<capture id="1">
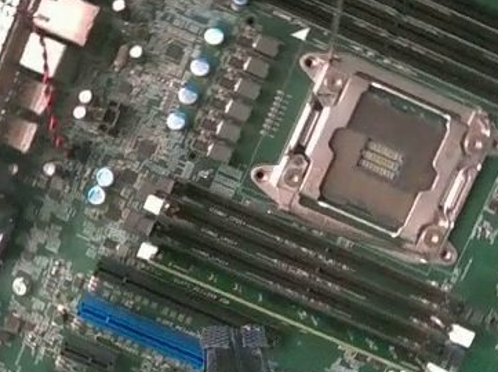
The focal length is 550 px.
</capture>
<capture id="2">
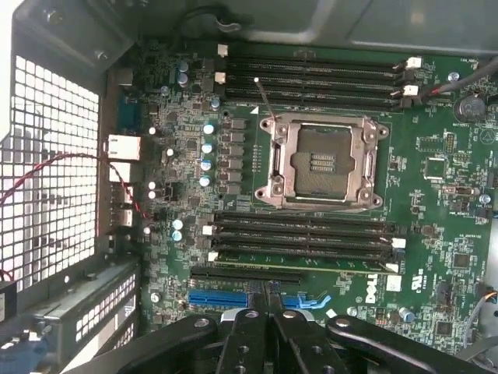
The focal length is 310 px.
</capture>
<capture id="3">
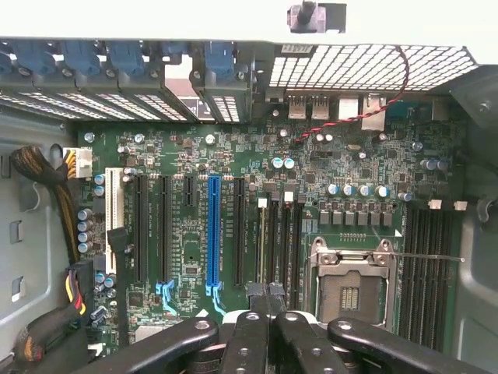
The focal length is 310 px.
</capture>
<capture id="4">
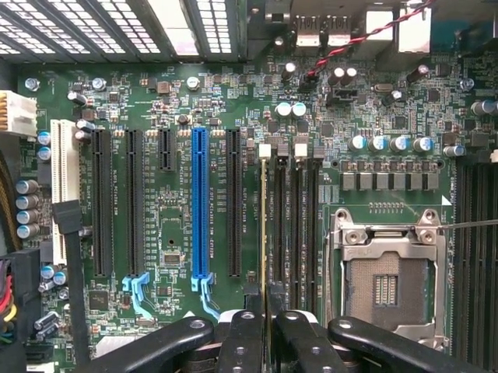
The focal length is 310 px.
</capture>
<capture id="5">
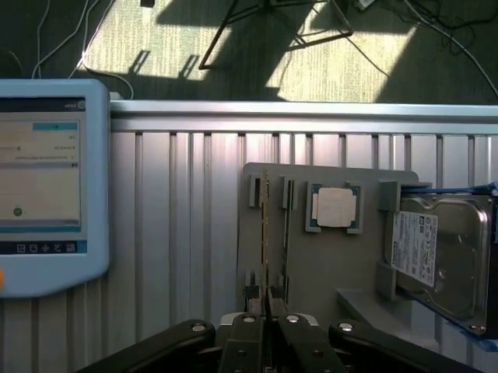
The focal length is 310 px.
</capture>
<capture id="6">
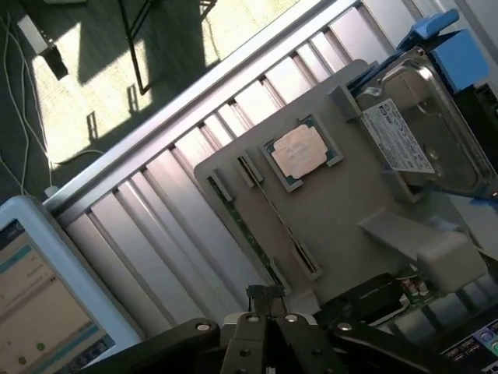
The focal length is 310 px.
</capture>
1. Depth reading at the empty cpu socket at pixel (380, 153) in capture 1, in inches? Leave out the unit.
10.0
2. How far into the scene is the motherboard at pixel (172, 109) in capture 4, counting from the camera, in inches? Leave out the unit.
7.5
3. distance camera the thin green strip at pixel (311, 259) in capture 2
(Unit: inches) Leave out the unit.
9.9
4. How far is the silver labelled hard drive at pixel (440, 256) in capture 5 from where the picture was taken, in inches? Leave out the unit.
10.0
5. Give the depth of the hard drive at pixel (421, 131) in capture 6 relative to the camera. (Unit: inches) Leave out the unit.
7.9
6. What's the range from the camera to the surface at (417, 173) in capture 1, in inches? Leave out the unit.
10.0
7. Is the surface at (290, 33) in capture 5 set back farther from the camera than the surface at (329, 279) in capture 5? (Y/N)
Y
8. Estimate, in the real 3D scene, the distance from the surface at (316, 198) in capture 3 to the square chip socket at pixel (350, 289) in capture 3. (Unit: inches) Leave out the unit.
3.3
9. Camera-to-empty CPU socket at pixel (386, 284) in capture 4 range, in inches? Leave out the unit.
7.5
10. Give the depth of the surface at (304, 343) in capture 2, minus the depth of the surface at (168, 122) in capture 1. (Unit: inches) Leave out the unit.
-6.1
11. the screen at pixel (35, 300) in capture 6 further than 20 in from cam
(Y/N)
N
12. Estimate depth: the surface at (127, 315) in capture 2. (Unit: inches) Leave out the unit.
9.2
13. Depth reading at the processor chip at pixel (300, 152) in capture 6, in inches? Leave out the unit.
11.8
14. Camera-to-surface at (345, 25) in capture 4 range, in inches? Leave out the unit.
6.8
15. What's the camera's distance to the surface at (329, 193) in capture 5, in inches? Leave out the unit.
13.4
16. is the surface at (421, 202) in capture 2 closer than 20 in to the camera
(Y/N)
Y
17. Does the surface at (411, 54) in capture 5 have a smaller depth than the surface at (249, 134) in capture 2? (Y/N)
N
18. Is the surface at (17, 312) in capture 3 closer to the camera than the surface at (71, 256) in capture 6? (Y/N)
Y
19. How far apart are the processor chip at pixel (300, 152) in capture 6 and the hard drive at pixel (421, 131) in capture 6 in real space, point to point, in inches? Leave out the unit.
4.6
